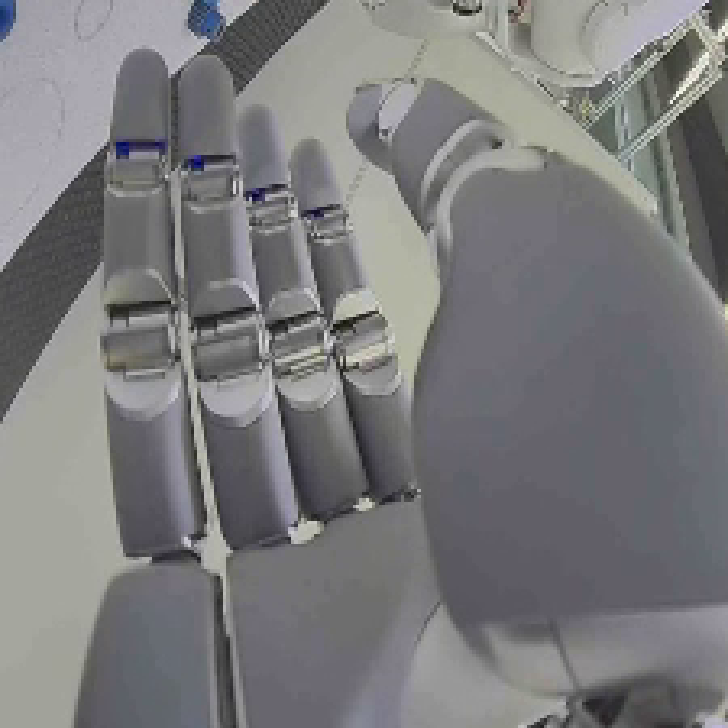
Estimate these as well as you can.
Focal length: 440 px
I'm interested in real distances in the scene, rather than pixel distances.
- How far do you reckon the point at (59, 215) is from the point at (69, 263)?
- roughly 56 mm
- How far do you reckon the point at (72, 134) is from the point at (140, 33)?
- roughly 60 mm
- How far do you reckon the point at (124, 11) is from the point at (85, 160)?
- roughly 82 mm
- What distance is the point at (140, 33) from the camera at?
- roughly 207 mm
- What's the z-distance of the point at (72, 134) from the camera?
- roughly 204 mm
- How much depth separates the point at (124, 11) from the point at (85, 160)?
- roughly 52 mm
- the point at (69, 263) or the point at (59, 215) nearer to camera
- the point at (59, 215)
- does the point at (56, 257) exceed 400 mm in distance from the camera
Yes or no?
- no
